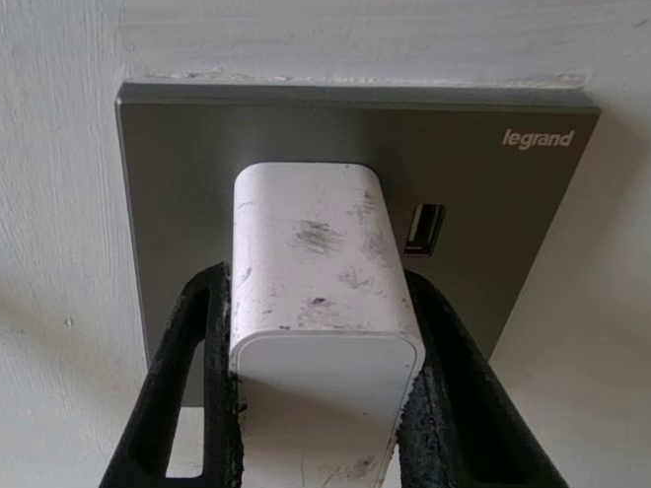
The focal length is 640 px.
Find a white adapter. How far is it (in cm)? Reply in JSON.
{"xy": [318, 266], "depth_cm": 10.3}
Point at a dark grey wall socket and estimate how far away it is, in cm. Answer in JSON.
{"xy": [508, 207], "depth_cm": 13.0}
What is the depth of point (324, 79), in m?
0.118
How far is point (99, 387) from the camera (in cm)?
18.0
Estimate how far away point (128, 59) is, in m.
0.115
